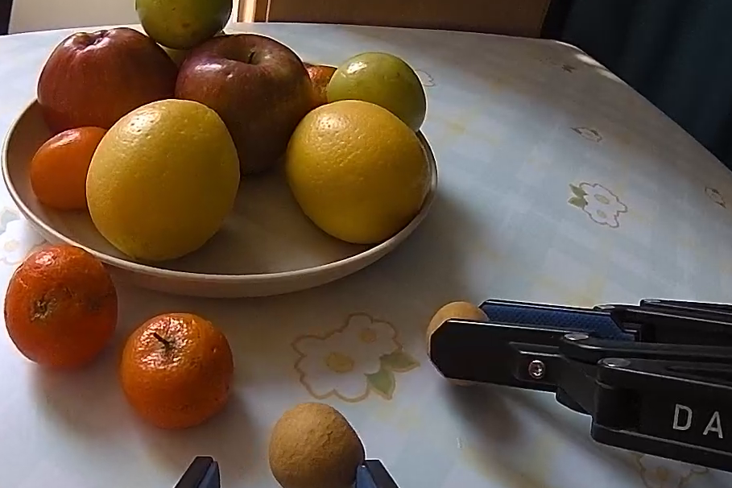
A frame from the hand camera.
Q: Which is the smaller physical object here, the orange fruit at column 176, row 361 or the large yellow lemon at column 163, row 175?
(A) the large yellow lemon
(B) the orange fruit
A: B
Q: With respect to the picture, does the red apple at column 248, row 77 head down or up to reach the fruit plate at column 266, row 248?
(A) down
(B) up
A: A
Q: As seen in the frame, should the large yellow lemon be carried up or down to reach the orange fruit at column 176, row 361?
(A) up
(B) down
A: B
